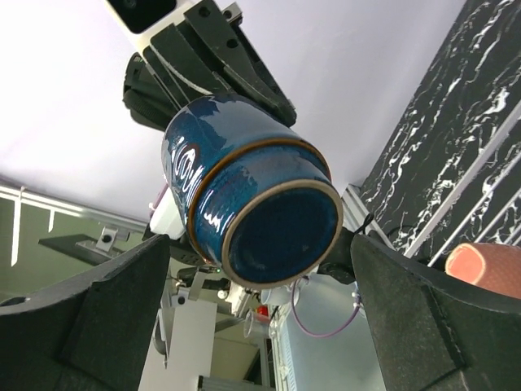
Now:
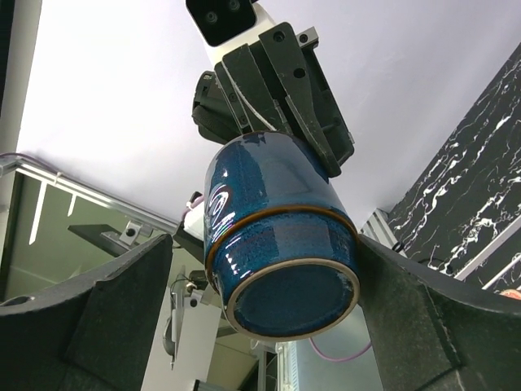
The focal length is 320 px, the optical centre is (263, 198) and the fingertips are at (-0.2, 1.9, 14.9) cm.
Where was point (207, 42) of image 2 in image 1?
[130, 30]
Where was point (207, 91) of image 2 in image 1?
[138, 74]
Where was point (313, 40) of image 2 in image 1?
[237, 15]
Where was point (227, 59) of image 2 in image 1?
[155, 40]
